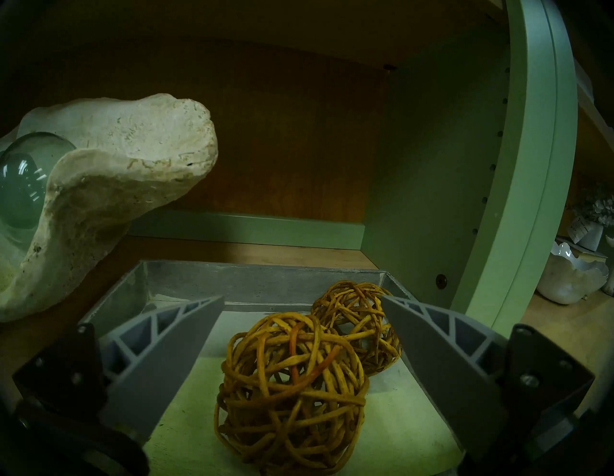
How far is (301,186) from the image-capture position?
429 mm

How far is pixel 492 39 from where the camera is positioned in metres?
0.167

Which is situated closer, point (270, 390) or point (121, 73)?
point (270, 390)

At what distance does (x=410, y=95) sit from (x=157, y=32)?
400mm

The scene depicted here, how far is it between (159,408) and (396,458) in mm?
146

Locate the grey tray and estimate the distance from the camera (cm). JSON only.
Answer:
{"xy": [265, 286], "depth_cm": 24.9}

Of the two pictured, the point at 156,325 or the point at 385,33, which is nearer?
the point at 156,325

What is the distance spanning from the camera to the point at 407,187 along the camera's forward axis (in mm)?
330

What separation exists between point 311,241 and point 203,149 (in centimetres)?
30.7

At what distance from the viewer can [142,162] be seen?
134 mm

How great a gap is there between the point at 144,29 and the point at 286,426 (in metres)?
0.483

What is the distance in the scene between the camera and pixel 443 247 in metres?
0.258

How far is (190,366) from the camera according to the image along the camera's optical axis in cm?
8.1

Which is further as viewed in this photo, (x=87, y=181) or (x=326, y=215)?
(x=326, y=215)

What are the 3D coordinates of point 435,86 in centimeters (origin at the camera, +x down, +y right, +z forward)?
(-19.3, 17.1, 26.8)

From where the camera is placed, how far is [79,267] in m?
0.150

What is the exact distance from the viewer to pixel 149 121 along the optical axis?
0.193 m

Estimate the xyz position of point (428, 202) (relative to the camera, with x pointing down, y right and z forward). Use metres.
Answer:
(-0.043, 0.160, 0.286)
